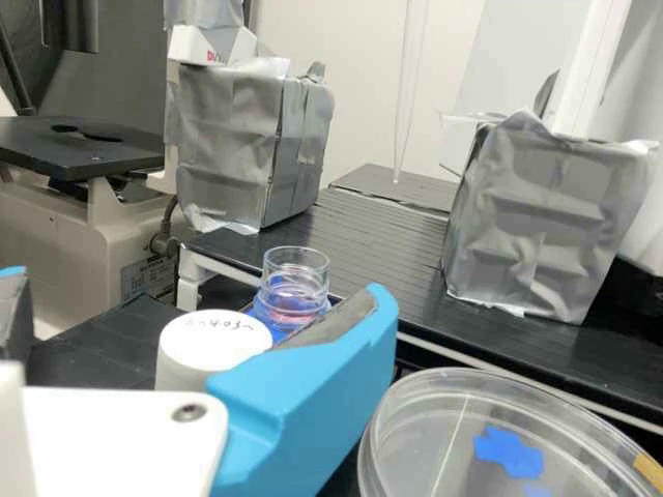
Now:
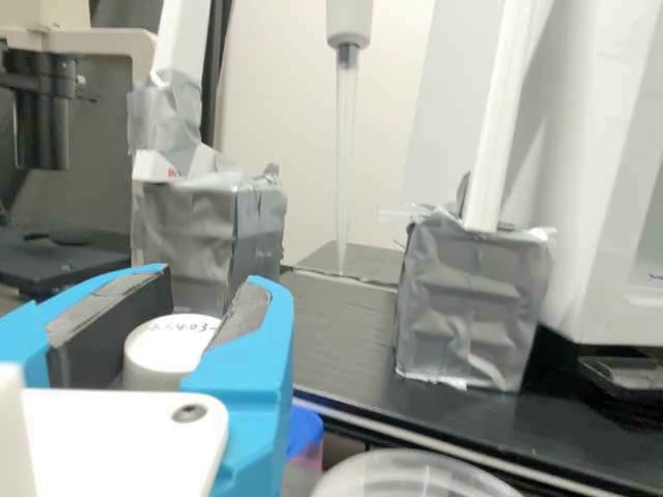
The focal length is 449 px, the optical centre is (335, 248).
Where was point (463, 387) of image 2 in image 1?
[520, 314]
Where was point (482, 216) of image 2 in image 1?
[575, 120]
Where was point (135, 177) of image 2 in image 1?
[170, 58]
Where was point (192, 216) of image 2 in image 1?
[232, 108]
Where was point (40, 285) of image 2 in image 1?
[70, 173]
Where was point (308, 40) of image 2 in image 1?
out of view
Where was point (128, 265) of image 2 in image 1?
[161, 163]
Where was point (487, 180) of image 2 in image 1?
[587, 76]
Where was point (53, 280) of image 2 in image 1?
[83, 168]
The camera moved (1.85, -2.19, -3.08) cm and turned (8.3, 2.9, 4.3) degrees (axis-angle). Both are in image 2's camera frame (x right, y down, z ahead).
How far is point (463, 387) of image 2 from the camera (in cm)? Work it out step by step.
In image 1: (520, 314)
Lens distortion: small
Without the rotation = (520, 314) rotated by (-8.3, -2.9, -4.3) degrees = (506, 367)
Shift in x = 506 − 463 = 43 px
Pixels from centre = 506 − 335 = 171 px
Depth = (focal length × move right − pixels from centre × move ahead) ÷ shift = (449 × 1.85 − 171 × (-3.08)) ÷ 43 = (830.65 − (-526.68)) ÷ 43 = 1357.33 ÷ 43 = 31.6 cm
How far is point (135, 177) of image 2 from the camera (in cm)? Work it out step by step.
In image 1: (170, 58)
Lens distortion: small
Without the rotation = (170, 58) rotated by (-8.3, -2.9, -4.3) degrees = (141, 141)
Shift in y = 141 − 177 = -36 px
Pixels from centre = 141 − 248 = -107 px
Depth = (focal length × move down − pixels from centre × move ahead) ÷ shift = (449 × (-2.19) − (-107) × (-3.08)) ÷ (-36) = (-983.31 − 329.56) ÷ (-36) = -1312.87 ÷ (-36) = 36.5 cm
